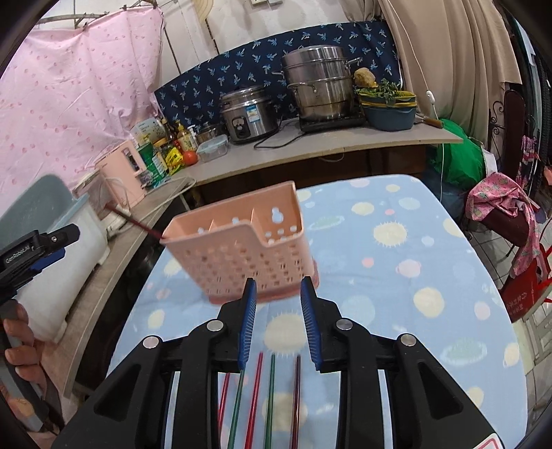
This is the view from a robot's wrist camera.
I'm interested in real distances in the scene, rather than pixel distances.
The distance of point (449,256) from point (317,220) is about 26.4 cm.
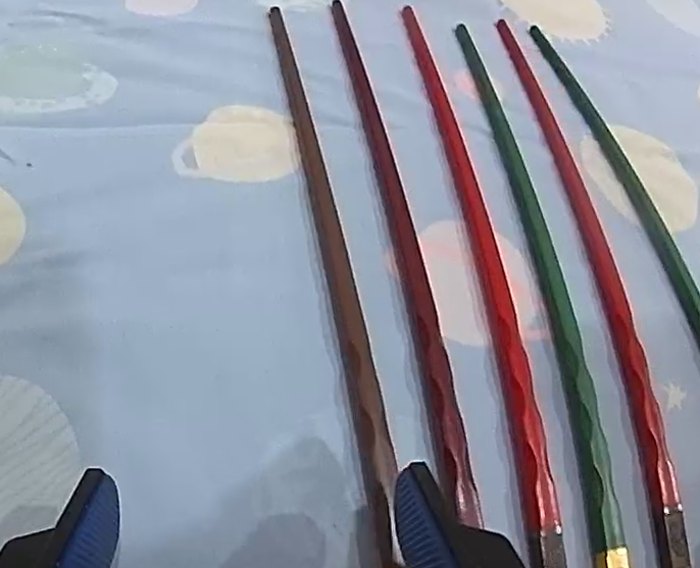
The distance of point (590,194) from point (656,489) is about 10.3 cm.
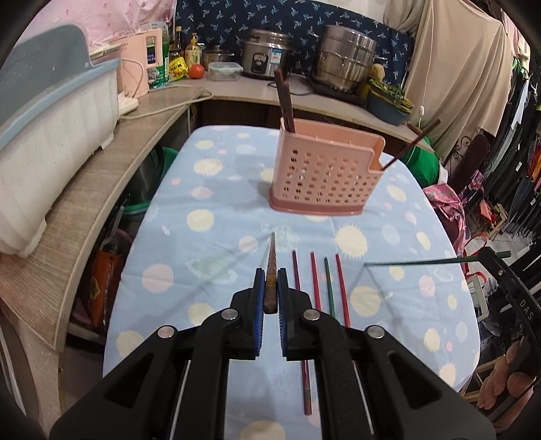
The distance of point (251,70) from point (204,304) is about 97.9 cm.
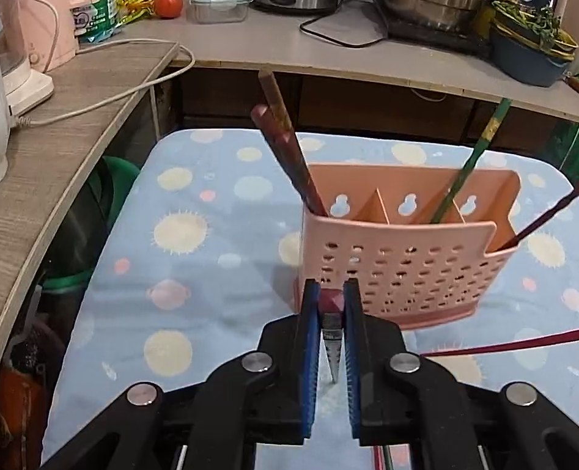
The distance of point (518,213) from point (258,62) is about 51.2 cm.
